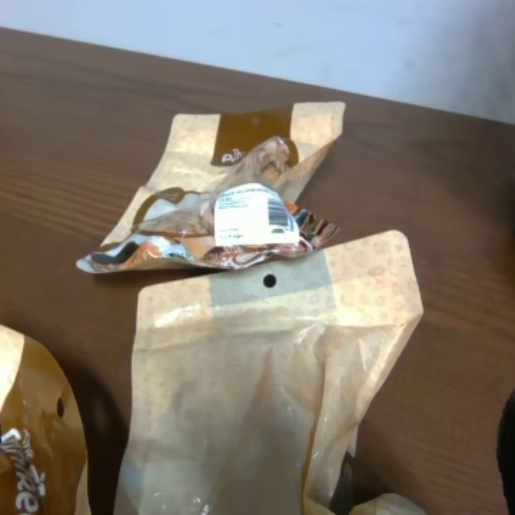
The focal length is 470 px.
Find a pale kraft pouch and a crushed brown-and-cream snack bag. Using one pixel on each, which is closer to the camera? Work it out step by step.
Pale kraft pouch: pixel (263, 359), depth ≈ 20.9 cm
Crushed brown-and-cream snack bag: pixel (212, 216), depth ≈ 28.8 cm
Compare the depths: 20.9 < 28.8
Answer: pale kraft pouch
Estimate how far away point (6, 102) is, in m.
0.468
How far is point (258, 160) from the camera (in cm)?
33.5
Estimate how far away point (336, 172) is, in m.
0.416
